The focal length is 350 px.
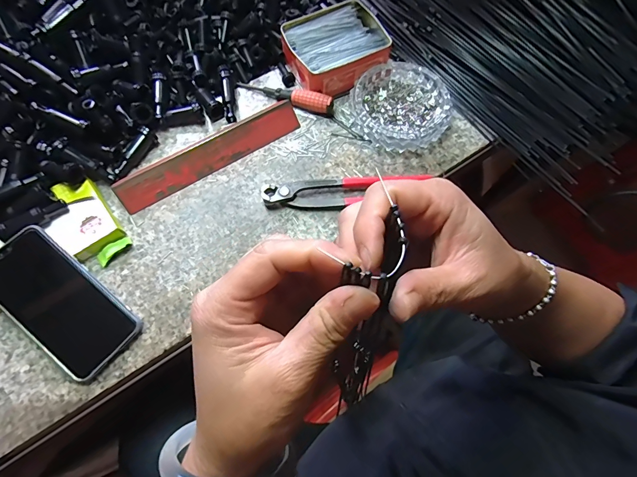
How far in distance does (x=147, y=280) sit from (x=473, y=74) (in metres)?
0.497

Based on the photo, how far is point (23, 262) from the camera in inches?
13.89

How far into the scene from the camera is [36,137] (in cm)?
40.3

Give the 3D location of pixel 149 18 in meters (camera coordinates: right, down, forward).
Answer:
(-0.228, -0.297, 0.473)

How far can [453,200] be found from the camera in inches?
7.08

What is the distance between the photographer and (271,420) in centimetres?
14.6

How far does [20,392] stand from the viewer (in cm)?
33.8

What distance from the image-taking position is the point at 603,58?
1.537 feet

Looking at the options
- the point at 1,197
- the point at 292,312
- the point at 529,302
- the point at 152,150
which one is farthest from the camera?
the point at 152,150

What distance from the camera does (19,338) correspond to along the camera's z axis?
1.170 feet

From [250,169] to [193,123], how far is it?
0.101 metres

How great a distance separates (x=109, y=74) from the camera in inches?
17.27

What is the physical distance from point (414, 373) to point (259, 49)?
489 millimetres

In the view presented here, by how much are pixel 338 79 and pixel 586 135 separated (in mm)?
329

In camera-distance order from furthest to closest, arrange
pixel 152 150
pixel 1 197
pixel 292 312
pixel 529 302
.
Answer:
pixel 152 150 > pixel 1 197 > pixel 529 302 > pixel 292 312

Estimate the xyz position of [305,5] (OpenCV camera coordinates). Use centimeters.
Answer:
(-1.9, -32.9, 49.5)

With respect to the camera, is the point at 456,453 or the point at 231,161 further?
the point at 231,161

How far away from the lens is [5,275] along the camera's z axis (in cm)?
34.8

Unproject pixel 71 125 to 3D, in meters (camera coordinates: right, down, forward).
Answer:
(-0.284, -0.129, 0.403)

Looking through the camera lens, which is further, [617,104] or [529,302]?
[617,104]

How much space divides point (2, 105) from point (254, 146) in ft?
0.902

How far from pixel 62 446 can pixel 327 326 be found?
2.544ft

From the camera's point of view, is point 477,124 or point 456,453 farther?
point 477,124
